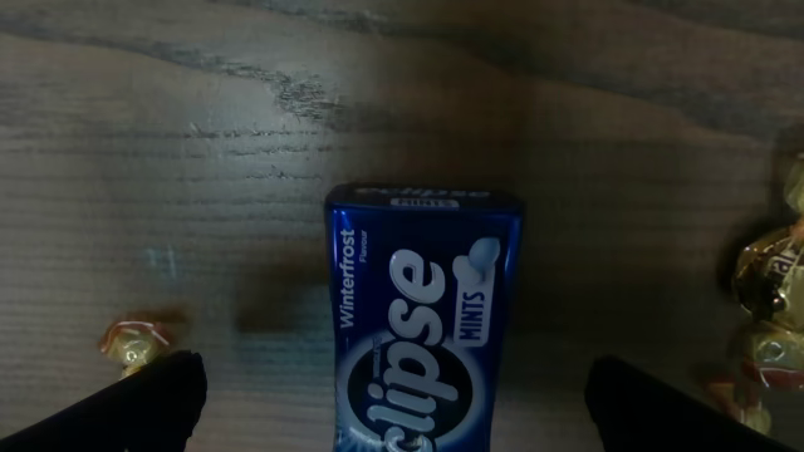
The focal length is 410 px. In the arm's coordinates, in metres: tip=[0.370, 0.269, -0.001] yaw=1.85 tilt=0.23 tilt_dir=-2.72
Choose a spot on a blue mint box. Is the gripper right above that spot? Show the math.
Blue mint box: at (425, 314)
Where the gripper would land: (400, 355)
Error right in the image ≈ 0.006 m
Error up in the image ≈ 0.019 m
Image right, in the arm's axes = (cos(yaw), sin(yaw)) = (cos(1.85), sin(1.85)) = (-0.276, 0.961)
Image up, in the arm's axes = (-sin(yaw), cos(yaw)) = (-0.961, -0.276)
Move = error right × image right + error up × image up = 0.006 × (-0.276, 0.961) + 0.019 × (-0.961, -0.276) = (-0.020, 0.001) m
Target = tip + move = (0.370, 0.269) + (-0.020, 0.001) = (0.350, 0.270) m
Length of the move = √((-0.020)² + 0.001²) = 0.02002 m
Lined up (within 0.02 m)? 0.02002 ≥ 0.02, so no
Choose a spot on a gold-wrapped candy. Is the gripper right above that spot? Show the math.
Gold-wrapped candy: at (136, 344)
Where the gripper would land: (400, 355)
Error right in the image ≈ -0.070 m
Error up in the image ≈ -0.003 m
Image right, in the arm's axes = (cos(yaw), sin(yaw)) = (cos(1.85), sin(1.85)) = (-0.276, 0.961)
Image up, in the arm's axes = (-sin(yaw), cos(yaw)) = (-0.961, -0.276)
Move = error right × image right + error up × image up = -0.070 × (-0.276, 0.961) + (-0.003) × (-0.961, -0.276) = (0.022, -0.066) m
Target = tip + move = (0.370, 0.269) + (0.022, -0.066) = (0.392, 0.203) m
Length of the move = √(0.022² + (-0.066)²) = 0.070 m
Lined up (within 0.02 m)? 0.070 ≥ 0.02, so no
